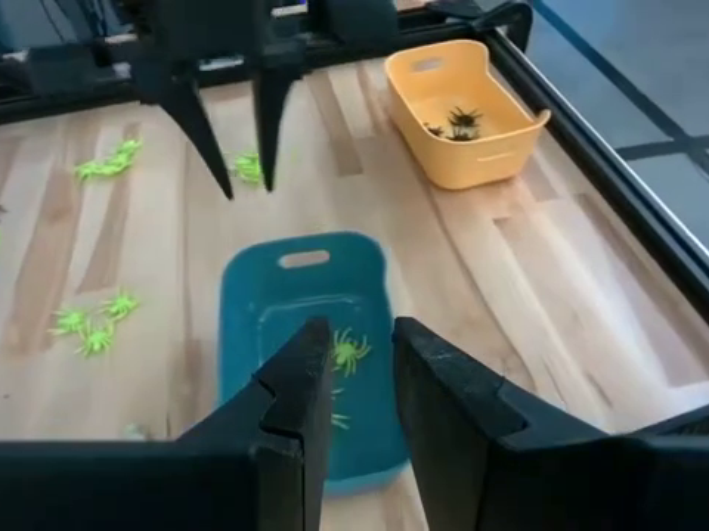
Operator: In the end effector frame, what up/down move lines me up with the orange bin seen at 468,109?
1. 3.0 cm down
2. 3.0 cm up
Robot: 2
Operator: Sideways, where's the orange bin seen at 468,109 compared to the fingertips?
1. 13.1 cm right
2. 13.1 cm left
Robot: 1
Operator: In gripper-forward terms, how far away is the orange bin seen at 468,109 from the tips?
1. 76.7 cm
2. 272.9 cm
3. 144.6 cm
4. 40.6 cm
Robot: 4
